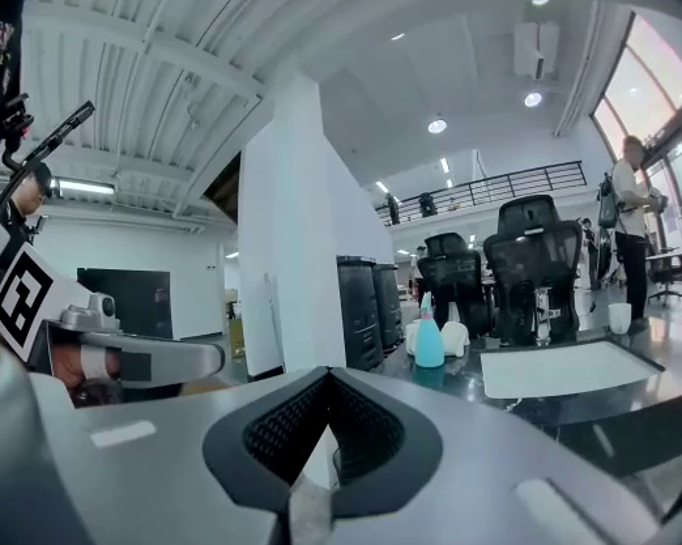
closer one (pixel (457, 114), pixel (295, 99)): pixel (295, 99)
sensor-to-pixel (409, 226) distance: 6.0 m
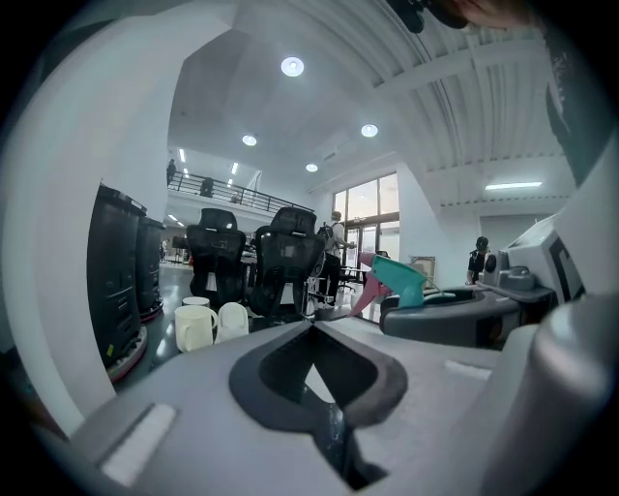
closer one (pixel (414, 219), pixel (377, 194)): pixel (414, 219)
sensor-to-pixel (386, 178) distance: 4.9 m
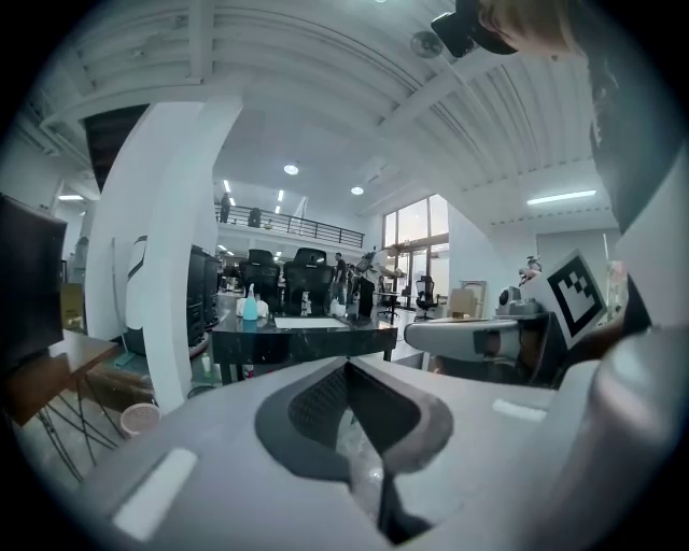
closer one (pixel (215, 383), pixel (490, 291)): pixel (215, 383)
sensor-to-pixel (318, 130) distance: 3.7 m
